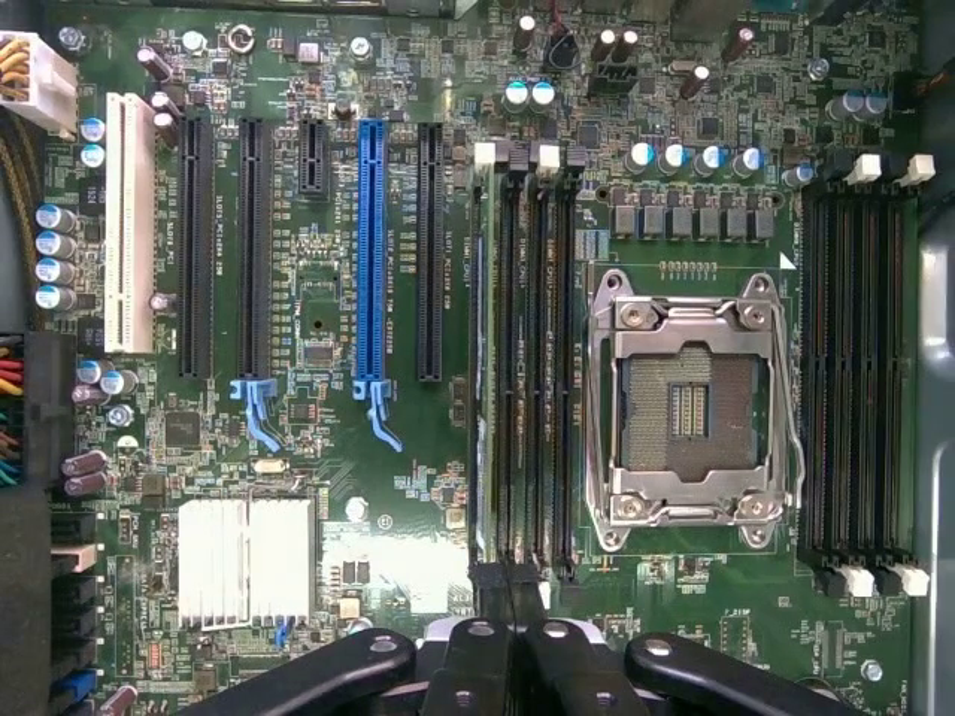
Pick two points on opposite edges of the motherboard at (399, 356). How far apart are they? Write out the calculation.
Actual size ≈ 30.6 cm
Edge pixels: (79, 356), (913, 358)
Size in pixels = √((913 − 79)² + (358 − 356)²) = 834 px
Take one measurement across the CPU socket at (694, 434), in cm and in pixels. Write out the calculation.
Actual size ≈ 8.2 cm
Edge pixels: (694, 299), (694, 524)
Size in pixels = 524 − 299 = 225 px
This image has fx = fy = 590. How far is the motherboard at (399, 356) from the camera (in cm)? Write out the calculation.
Distance from the camera = focal length × actual size ÷ size in pixels = 590 × 30.6 ÷ 834 = 21.6 cm
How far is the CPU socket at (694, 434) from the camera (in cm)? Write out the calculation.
Distance from the camera = focal length × actual size ÷ size in pixels = 590 × 8.2 ÷ 225 = 21.5 cm
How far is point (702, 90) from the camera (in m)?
0.218
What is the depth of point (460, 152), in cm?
21.2
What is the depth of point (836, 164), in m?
0.203
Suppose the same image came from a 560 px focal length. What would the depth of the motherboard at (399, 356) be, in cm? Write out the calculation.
Distance from the camera = focal length × actual size ÷ size in pixels = 560 × 30.6 ÷ 834 = 20.5 cm
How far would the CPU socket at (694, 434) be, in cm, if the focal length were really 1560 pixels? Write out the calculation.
Distance from the camera = focal length × actual size ÷ size in pixels = 1560 × 8.2 ÷ 225 = 56.9 cm
